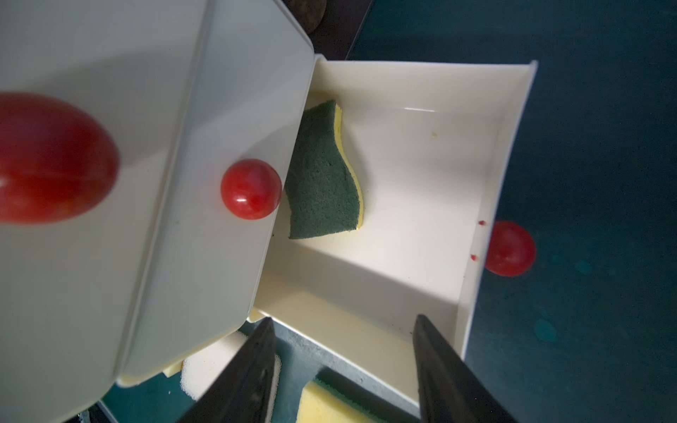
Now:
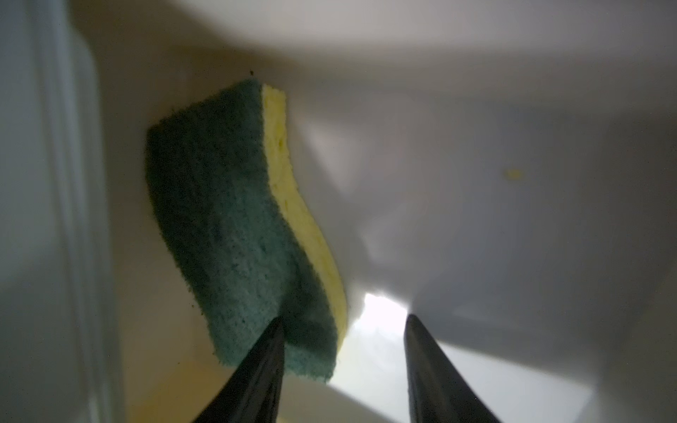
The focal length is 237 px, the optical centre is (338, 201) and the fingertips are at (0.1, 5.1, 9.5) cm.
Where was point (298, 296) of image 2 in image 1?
[343, 185]
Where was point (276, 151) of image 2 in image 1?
[337, 130]
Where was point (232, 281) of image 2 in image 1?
[311, 185]
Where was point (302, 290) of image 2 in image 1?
[345, 181]
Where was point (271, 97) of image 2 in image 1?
[337, 109]
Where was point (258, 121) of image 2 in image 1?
[333, 115]
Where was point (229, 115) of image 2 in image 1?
[321, 112]
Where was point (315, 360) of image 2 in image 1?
[349, 219]
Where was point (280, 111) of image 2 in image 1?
[339, 116]
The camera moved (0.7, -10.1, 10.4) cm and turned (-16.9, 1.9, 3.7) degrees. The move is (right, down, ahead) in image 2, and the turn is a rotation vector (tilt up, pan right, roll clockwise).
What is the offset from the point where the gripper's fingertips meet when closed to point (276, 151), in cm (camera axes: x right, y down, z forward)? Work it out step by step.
Same point in image 1: (337, 130)
Lens distortion: small, but non-square pixels can throw off triangulation
Depth by eye ≈ 9.4 cm
Right of the camera = (x − centre x) × depth ÷ focal length = (276 − 338) × 9.4 ÷ 237 = -2.5 cm
Down from the camera = (y − centre y) × depth ÷ focal length = (151 − 201) × 9.4 ÷ 237 = -2.0 cm
From the fingertips = (right, down, depth) − fingertips = (-2.5, -2.0, 9.4) − (0.1, 5.1, 9.5) = (-2.6, -7.1, -0.1) cm
Between the fingers? no
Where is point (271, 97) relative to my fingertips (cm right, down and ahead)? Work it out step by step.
Same point in image 1: (337, 109)
Lens distortion: small, but non-square pixels can throw off triangulation
Depth by eye ≈ 8.8 cm
Right of the camera ≈ -2.5 cm
Down from the camera ≈ -3.6 cm
From the fingertips = (right, down, depth) − fingertips = (-2.5, -3.6, 8.8) − (0.1, 5.1, 9.5) = (-2.6, -8.7, -0.7) cm
Between the fingers? no
